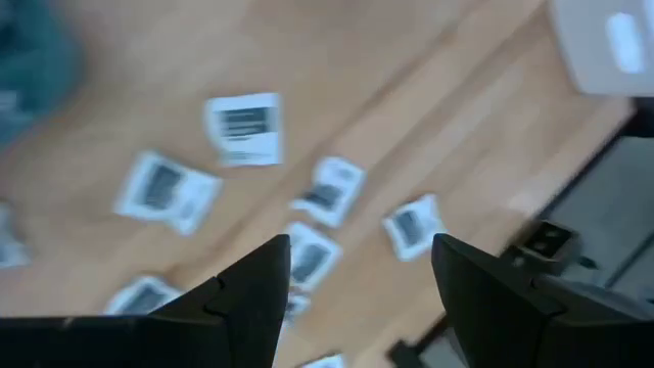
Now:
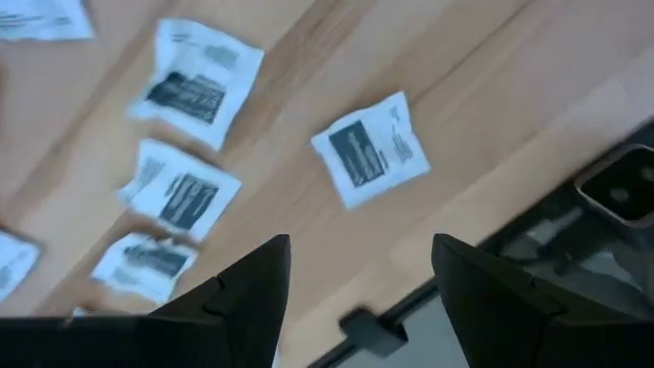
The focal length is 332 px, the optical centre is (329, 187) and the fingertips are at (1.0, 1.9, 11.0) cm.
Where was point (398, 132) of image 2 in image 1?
[430, 215]
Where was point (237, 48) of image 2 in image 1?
[353, 170]
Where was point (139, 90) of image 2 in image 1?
[298, 192]
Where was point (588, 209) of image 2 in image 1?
[527, 256]
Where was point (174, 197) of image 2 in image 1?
[302, 260]
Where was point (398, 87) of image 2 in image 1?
[429, 191]
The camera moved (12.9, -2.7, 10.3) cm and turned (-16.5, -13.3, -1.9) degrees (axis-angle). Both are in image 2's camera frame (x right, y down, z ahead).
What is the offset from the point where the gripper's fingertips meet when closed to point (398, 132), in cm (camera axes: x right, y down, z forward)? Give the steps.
In image 1: (430, 215)
Lens distortion: small
With the camera's turn undone = (430, 215) rotated by (16.5, 13.3, 1.9) degrees = (526, 121)
Disparity in x = 526 − 398 = 128 px
Pixels from centre = 526 − 329 = 197 px
Depth = (focal length × move right − pixels from centre × move ahead) ÷ disparity = (332 × 12.9 − 197 × 10.3) ÷ 128 = (4282.8 − 2029.1) ÷ 128 = 2253.7 ÷ 128 = 17.6 cm
Right of the camera = (x − centre x) × depth ÷ focal length = (398 − 329) × 17.6 ÷ 332 = 3.7 cm
Down from the camera = (y − centre y) × depth ÷ focal length = (132 − 187) × 17.6 ÷ 332 = -2.9 cm
Offset = (right, down, depth) − fingertips = (3.7, -2.9, 17.6) − (1.0, 1.9, 11.0) = (2.7, -4.8, 6.6) cm
Between the fingers? no
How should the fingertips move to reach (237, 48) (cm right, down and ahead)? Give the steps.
In image 1: (353, 170)
Lens distortion: small
With the camera's turn undone = (353, 170) rotated by (16.5, 13.3, 1.9) degrees = (440, 68)
Disparity in x = 440 − 237 = 203 px
Pixels from centre = 440 − 329 = 111 px
Depth = (focal length × move right − pixels from centre × move ahead) ÷ disparity = (332 × 12.9 − 111 × 10.3) ÷ 203 = (4282.8 − 1143.3) ÷ 203 = 3139.5 ÷ 203 = 15.5 cm
Right of the camera = (x − centre x) × depth ÷ focal length = (237 − 329) × 15.5 ÷ 332 = -4.3 cm
Down from the camera = (y − centre y) × depth ÷ focal length = (48 − 187) × 15.5 ÷ 332 = -6.5 cm
Offset = (right, down, depth) − fingertips = (-4.3, -6.5, 15.5) − (1.0, 1.9, 11.0) = (-5.3, -8.4, 4.5) cm
Between the fingers? no
